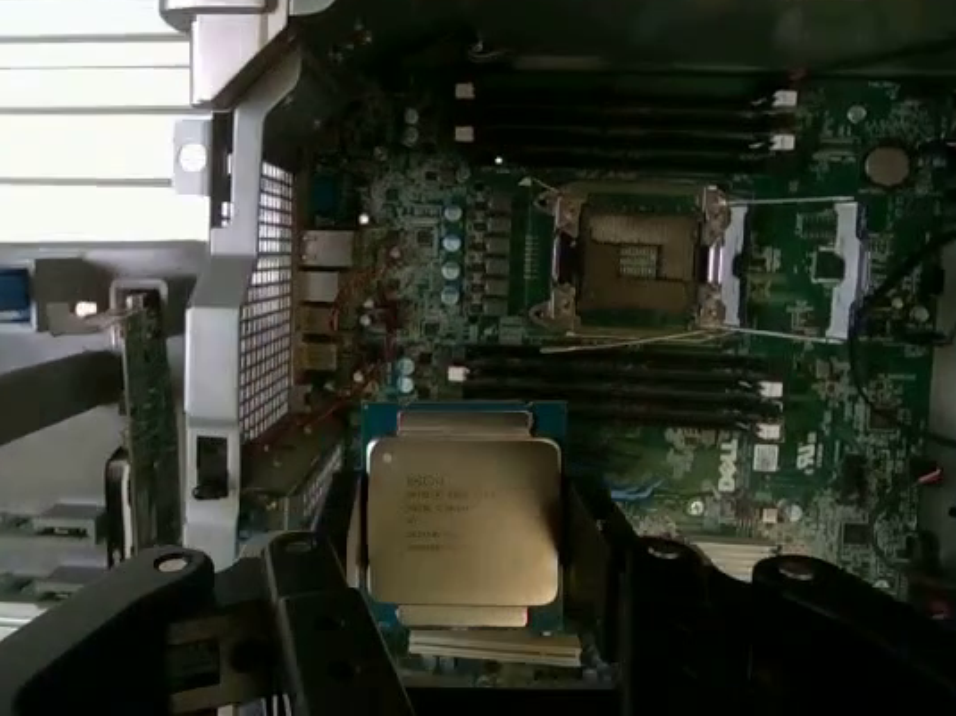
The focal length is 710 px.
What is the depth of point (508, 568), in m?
0.14
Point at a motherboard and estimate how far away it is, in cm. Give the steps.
Pixel: (651, 252)
Edges: (301, 293), (928, 340)
Span in pixels = √((928 - 301)² + (340 - 293)²) = 629 px
Real span ≈ 30.3 cm
Distance from the camera = focal length × real span / span in pixels = 710 × 30.3 / 629 = 34.2 cm
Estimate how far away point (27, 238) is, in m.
0.40
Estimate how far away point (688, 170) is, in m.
0.34
